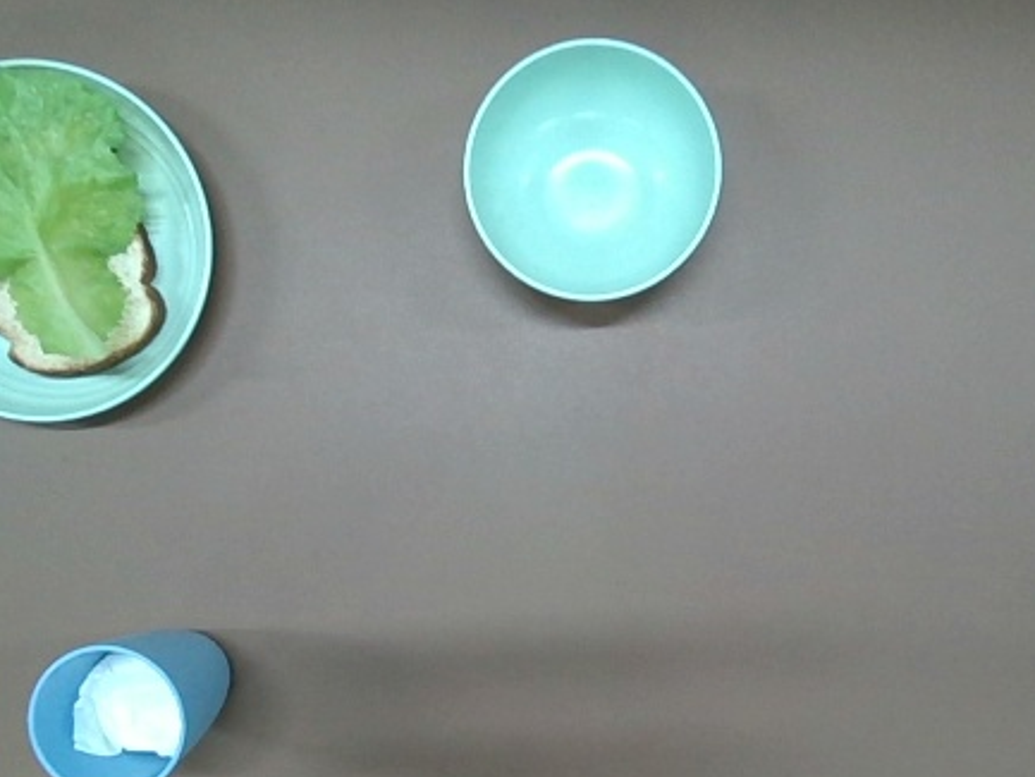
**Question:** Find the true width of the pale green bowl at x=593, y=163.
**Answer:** 137 mm

